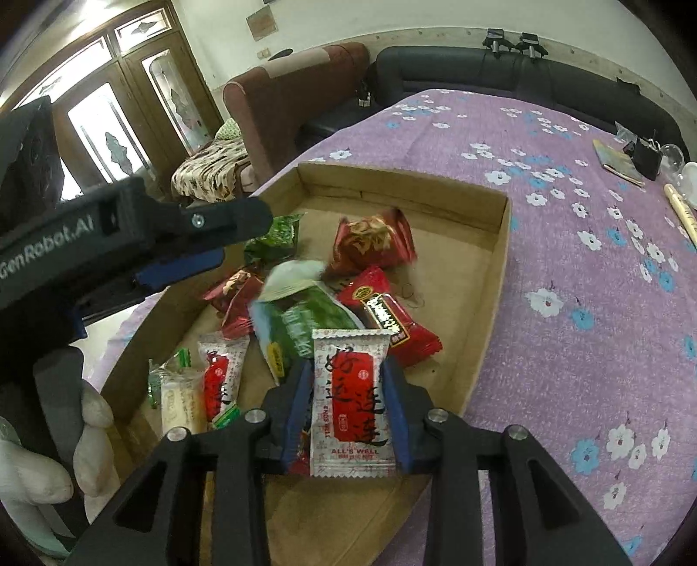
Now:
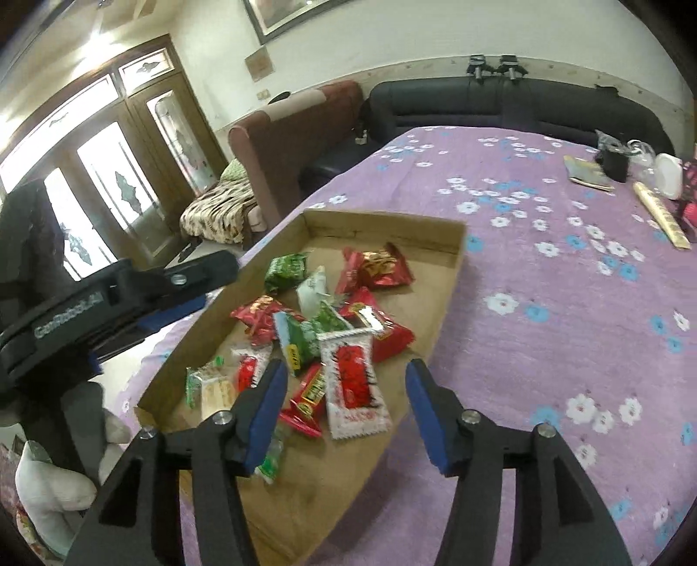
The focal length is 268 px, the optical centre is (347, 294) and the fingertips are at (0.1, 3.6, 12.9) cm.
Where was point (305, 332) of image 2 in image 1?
[289, 324]
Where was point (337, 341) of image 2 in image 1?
[339, 343]
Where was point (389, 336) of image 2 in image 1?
[406, 341]
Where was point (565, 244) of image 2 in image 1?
[607, 237]
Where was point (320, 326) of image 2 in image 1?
[311, 316]
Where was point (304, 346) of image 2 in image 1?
[288, 344]
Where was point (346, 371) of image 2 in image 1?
[343, 387]
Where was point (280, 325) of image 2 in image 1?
[259, 312]
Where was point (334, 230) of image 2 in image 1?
[336, 190]
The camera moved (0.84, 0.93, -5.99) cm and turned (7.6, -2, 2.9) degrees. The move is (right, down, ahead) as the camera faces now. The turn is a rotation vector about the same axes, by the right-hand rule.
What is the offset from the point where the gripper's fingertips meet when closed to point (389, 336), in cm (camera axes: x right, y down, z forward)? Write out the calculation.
In image 1: (406, 341)
Lens distortion: small
Without the rotation = (406, 341) rotated by (-7.6, 2, -2.9) degrees = (421, 376)
Parallax in y = 376 − 336 = 40 px
Pixels from centre = 376 − 294 = 82 px
Depth = (focal length × move down − pixels from centre × move ahead) ÷ parallax = (268 × 0.93 − 82 × (-5.99)) ÷ 40 = (249.24 − (-491.18)) ÷ 40 = 740.42 ÷ 40 = 18.5 cm
Right of the camera = (x − centre x) × depth ÷ focal length = (389 − 347) × 18.5 ÷ 268 = 2.9 cm
Down from the camera = (y − centre y) × depth ÷ focal length = (336 − 294) × 18.5 ÷ 268 = 2.9 cm
Offset = (right, down, depth) − fingertips = (2.9, 2.9, 18.5) − (0.1, 3.6, 12.9) = (2.8, -0.7, 5.6) cm
Between the fingers? no
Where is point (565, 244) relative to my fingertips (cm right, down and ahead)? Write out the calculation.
In image 1: (607, 237)
Lens distortion: too large to triangulate
Estimated depth ≈ 21.0 cm
Right of the camera ≈ 23.1 cm
Down from the camera ≈ -5.3 cm
Offset = (right, down, depth) − fingertips = (23.1, -5.3, 21.0) − (0.1, 3.6, 12.9) = (23.0, -8.9, 8.1) cm
Between the fingers? no
